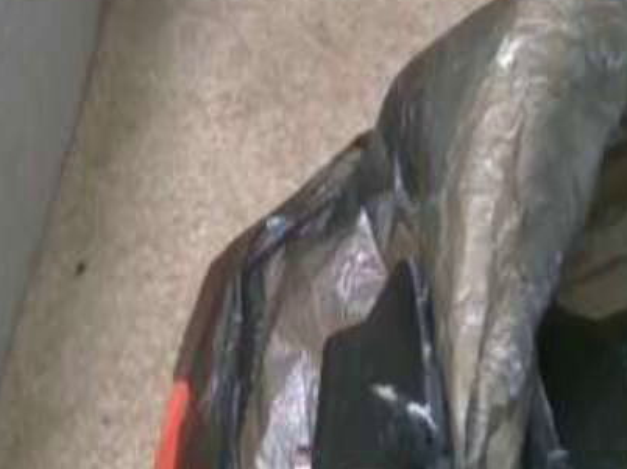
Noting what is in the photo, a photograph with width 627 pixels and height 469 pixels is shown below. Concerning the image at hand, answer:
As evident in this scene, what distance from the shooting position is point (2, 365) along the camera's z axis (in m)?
0.564

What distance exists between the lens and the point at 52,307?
60.5cm

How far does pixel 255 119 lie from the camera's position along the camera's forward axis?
723 millimetres

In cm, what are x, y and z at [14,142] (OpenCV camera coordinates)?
(-21.6, -4.9, 57.3)

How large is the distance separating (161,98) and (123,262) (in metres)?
0.155

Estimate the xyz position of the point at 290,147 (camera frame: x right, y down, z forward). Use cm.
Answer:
(-1.9, -5.8, 70.3)

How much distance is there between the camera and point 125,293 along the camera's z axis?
2.009 ft

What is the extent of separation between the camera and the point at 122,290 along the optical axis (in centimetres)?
61.4

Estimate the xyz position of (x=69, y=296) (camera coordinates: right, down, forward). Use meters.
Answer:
(-0.191, 0.038, 0.610)

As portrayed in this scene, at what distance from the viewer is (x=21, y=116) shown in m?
0.582

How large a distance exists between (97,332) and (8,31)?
0.567 feet

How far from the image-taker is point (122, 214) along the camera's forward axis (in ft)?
2.160

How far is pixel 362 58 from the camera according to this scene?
769 mm

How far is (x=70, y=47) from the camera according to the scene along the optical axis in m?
0.688

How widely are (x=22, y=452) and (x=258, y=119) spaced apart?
30.9 cm
